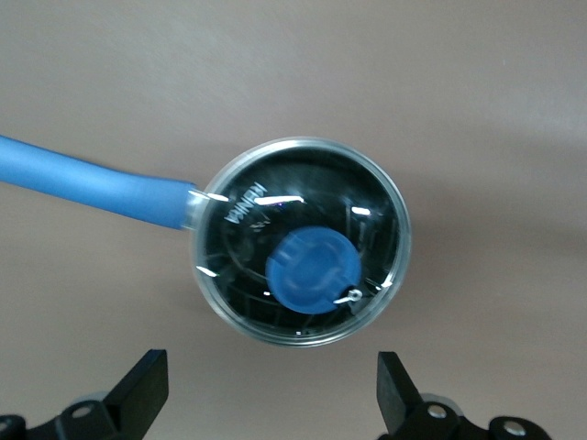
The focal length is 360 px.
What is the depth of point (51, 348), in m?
0.369
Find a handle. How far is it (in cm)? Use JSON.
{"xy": [156, 201], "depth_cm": 26.4}
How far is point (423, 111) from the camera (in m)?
0.344
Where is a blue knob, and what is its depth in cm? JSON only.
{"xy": [315, 265], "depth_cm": 22.6}
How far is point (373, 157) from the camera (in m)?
0.350
